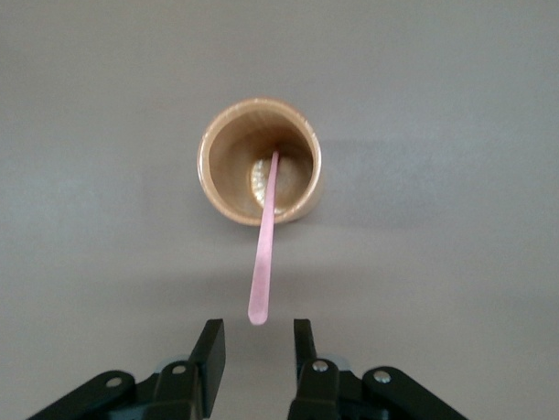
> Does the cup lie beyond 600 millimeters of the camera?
No.
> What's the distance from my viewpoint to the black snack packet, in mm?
I can't find the black snack packet in this picture.
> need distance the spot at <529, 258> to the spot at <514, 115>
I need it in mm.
Approximately 129 millimeters.
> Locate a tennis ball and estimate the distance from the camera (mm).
I'd need a view that shows the tennis ball, and this one doesn't.
